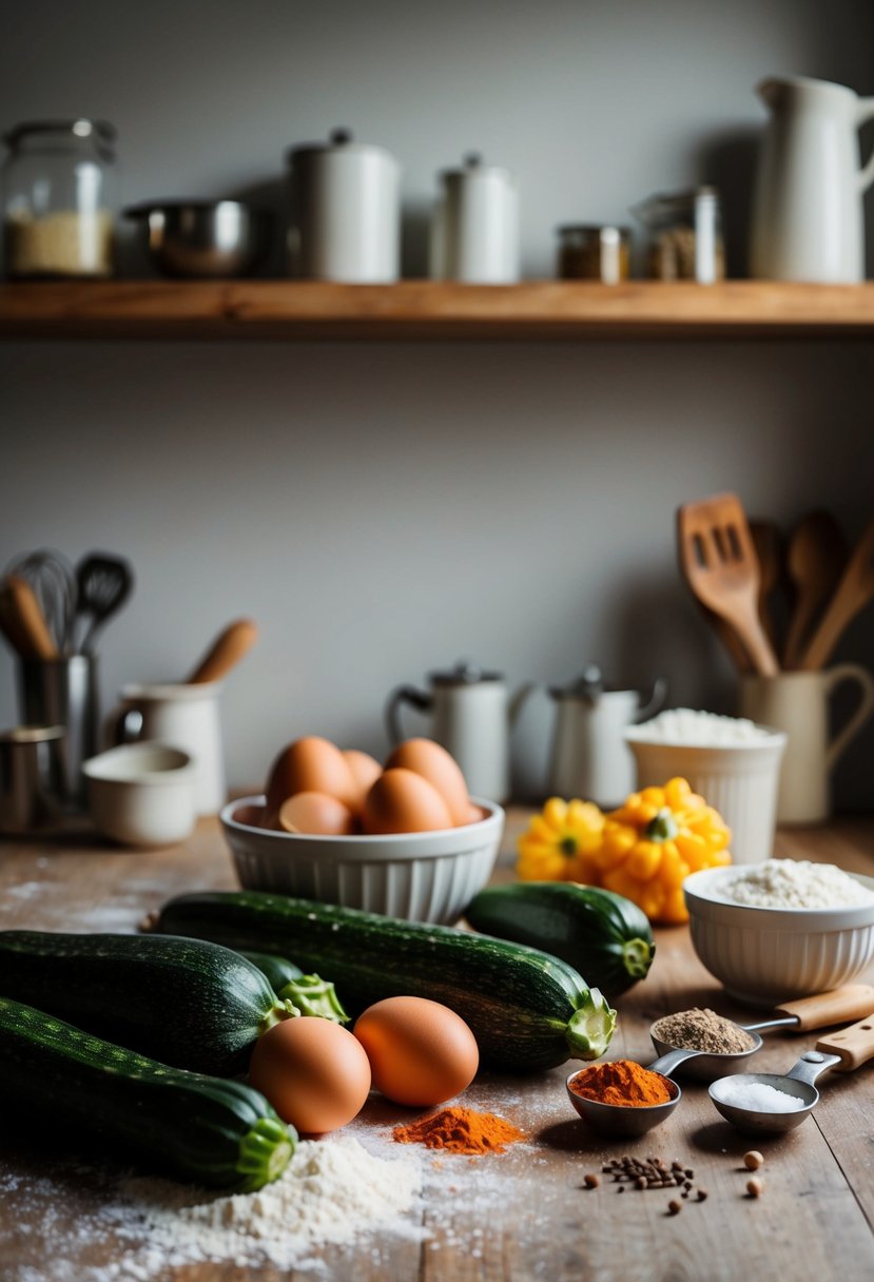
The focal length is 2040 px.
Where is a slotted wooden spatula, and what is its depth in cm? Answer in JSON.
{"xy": [725, 570], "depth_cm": 147.0}
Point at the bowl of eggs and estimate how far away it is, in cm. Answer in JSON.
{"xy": [367, 831], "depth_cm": 114.5}
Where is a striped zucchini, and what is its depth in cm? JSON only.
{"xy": [418, 965], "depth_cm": 102.4}
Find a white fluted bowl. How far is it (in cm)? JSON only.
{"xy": [368, 862], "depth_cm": 113.3}
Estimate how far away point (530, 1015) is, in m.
0.982
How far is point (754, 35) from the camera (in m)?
1.508
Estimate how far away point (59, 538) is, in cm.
155.8
